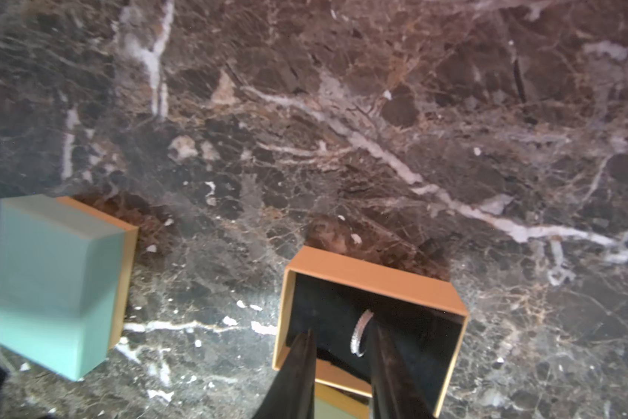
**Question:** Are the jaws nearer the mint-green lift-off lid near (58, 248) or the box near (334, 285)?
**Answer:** box

